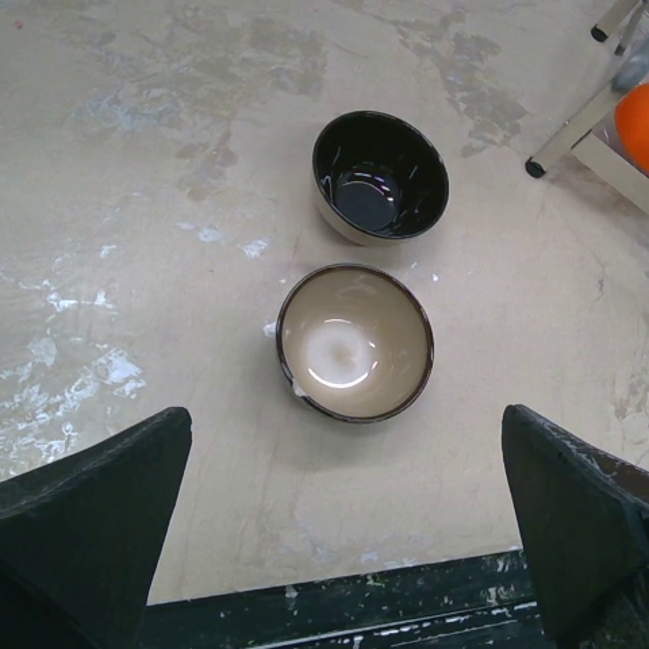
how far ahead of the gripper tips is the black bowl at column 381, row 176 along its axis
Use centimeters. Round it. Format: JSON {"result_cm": 32}
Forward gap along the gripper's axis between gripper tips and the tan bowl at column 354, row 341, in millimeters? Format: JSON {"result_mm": 186}
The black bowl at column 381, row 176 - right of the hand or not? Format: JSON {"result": true}
